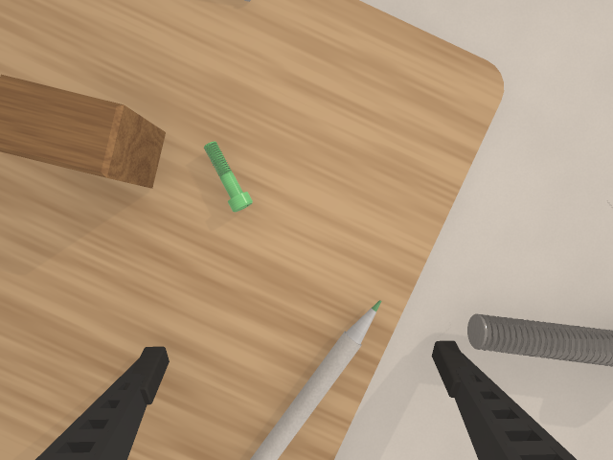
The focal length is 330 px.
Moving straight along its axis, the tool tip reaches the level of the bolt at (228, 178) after 25 mm.
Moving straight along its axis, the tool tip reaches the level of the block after 9 mm.
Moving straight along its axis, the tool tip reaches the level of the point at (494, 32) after 57 mm.
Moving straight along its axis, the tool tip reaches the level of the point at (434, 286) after 14 mm.
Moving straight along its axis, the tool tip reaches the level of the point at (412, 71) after 47 mm.
